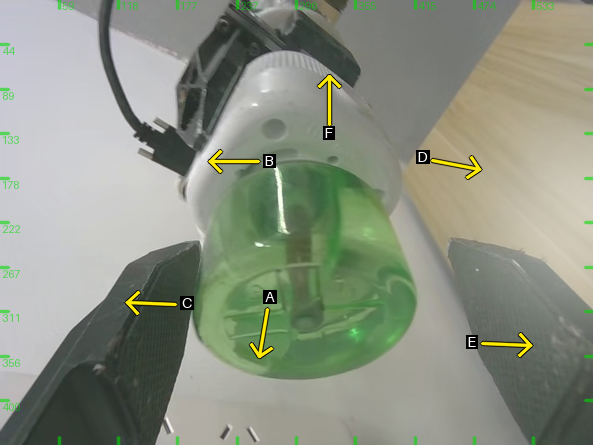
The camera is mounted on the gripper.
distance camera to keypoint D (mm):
409
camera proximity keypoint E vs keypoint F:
keypoint E
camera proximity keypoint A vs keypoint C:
keypoint C
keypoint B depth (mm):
103
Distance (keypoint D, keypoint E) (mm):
387
